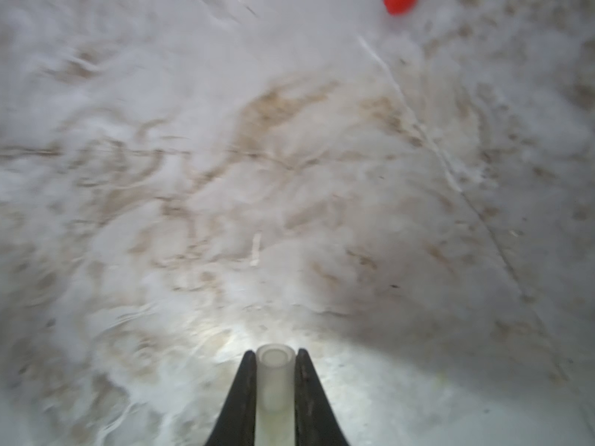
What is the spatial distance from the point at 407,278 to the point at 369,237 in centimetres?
2.5

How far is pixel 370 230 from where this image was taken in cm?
12.9

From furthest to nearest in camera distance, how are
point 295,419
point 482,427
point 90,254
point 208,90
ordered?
point 90,254
point 208,90
point 482,427
point 295,419

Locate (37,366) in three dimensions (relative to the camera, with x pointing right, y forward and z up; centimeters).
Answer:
(-21.0, 18.5, -10.8)

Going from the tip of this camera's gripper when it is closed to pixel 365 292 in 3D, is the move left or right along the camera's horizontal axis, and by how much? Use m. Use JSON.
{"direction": "right", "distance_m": 0.043}

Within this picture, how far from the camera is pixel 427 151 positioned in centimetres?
12.4

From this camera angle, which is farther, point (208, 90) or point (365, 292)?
point (208, 90)

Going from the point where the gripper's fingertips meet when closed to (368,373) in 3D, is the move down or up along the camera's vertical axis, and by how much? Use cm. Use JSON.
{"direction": "down", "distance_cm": 2.0}

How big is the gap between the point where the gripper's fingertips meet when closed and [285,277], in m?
0.049

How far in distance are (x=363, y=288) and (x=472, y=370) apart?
55 mm

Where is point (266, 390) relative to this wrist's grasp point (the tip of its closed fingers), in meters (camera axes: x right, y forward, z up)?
(0.000, -0.022, 0.004)

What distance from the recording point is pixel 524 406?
0.373 ft

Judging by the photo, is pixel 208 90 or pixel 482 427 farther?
pixel 208 90

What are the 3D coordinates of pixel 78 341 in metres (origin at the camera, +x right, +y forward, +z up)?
(-0.165, 0.175, -0.083)

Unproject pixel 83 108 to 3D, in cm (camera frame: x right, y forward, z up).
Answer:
(-16.4, 17.7, 8.2)

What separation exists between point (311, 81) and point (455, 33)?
67 millimetres

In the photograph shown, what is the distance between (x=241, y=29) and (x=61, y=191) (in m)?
0.178

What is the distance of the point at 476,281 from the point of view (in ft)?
0.388

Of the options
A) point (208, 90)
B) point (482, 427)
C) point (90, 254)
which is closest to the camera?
point (482, 427)

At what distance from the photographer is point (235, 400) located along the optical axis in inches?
2.42

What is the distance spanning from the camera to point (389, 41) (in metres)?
0.128

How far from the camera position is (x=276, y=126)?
0.463ft

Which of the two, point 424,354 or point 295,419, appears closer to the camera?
point 295,419

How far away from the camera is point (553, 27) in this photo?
11.4 cm

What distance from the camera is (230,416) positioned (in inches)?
2.25

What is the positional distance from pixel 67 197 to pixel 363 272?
0.222 m

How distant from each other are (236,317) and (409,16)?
6.78 inches
